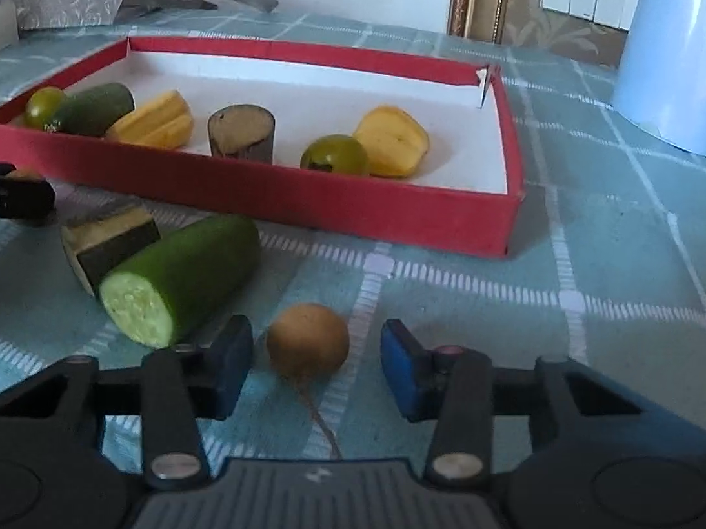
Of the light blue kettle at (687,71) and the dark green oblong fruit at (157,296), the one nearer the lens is the dark green oblong fruit.
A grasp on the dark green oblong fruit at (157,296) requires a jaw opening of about 3.2 cm.
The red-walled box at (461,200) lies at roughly 19.8 cm from the camera.
